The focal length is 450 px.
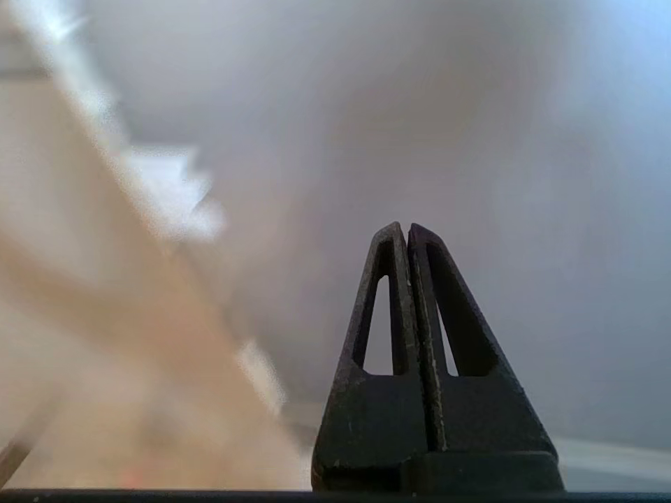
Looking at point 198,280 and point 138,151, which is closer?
point 138,151

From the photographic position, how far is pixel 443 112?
264 millimetres

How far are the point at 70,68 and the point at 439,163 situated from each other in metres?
0.25

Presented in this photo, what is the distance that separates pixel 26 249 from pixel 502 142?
1.566 feet

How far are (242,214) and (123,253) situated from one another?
0.519ft

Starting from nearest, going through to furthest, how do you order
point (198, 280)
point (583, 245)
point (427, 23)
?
point (427, 23)
point (583, 245)
point (198, 280)

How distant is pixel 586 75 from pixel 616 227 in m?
0.10

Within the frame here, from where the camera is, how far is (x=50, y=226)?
448mm

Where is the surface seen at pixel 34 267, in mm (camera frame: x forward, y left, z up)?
(511, 323, -17)

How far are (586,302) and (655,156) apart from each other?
12.0 centimetres

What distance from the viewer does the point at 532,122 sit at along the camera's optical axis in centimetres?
25.3

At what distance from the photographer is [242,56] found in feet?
0.89

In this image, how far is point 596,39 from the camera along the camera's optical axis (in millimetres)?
213

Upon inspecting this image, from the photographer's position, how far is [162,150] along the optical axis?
341 mm

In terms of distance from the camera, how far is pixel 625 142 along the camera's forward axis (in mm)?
244

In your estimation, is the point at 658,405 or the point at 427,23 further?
the point at 658,405

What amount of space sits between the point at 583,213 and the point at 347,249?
169 mm

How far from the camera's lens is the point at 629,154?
0.25 meters

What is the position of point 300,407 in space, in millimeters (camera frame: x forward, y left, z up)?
(424, 32, -145)

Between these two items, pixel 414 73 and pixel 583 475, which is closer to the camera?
pixel 414 73

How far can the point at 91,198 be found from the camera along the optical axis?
1.316 ft

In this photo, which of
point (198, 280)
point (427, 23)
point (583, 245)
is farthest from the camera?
point (198, 280)

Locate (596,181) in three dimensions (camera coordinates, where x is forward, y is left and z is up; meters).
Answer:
(0.265, -0.158, 0.042)
